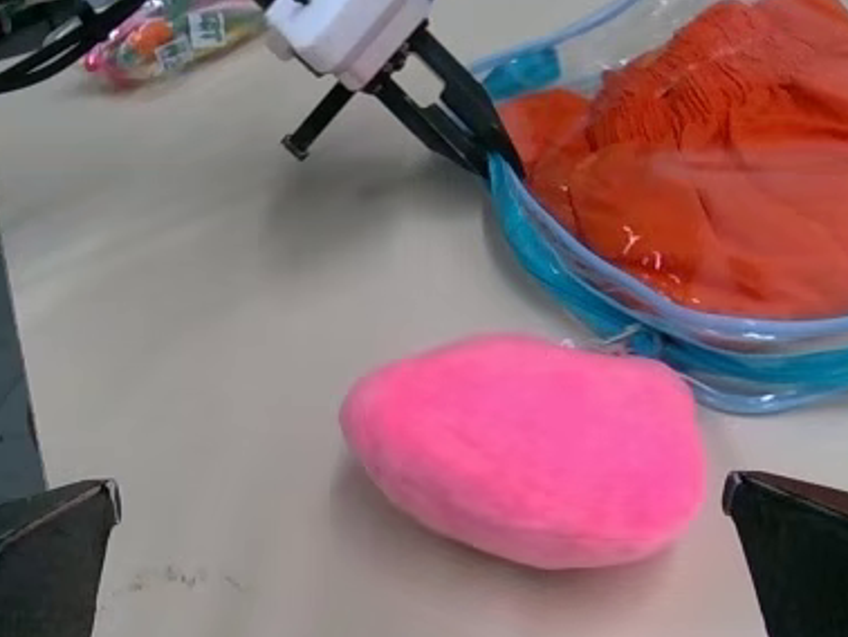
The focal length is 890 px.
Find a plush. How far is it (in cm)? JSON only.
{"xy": [548, 454], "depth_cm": 22.2}
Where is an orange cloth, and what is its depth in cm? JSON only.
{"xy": [784, 162], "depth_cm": 31.7}
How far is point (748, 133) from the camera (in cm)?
33.4
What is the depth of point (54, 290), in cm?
39.4
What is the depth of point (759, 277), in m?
0.28
